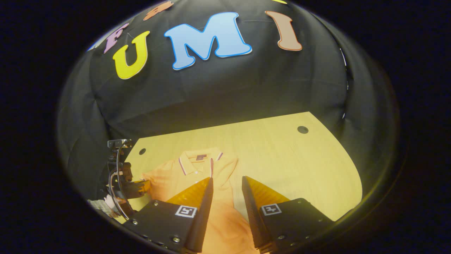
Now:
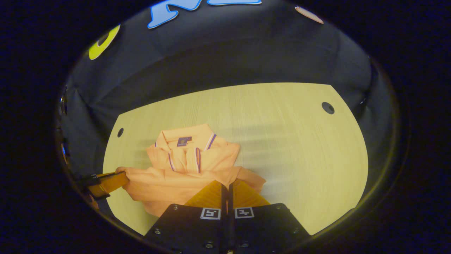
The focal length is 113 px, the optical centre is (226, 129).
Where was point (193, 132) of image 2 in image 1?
[208, 151]
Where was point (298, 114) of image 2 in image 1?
[278, 137]
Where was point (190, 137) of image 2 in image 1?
[205, 155]
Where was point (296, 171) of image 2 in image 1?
[276, 171]
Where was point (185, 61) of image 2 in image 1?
[202, 104]
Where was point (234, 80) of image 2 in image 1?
[234, 118]
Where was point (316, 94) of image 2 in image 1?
[293, 121]
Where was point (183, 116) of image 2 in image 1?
[199, 142]
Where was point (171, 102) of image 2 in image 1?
[188, 133]
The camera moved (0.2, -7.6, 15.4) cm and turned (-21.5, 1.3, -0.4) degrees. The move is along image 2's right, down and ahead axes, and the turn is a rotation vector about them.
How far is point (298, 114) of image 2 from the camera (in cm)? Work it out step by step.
Same point in image 1: (278, 137)
Lens distortion: too large to triangulate
Depth ≈ 27.2 cm
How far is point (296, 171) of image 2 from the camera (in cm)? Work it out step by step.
Same point in image 1: (276, 171)
Lens distortion: too large to triangulate
Depth ≈ 19.3 cm
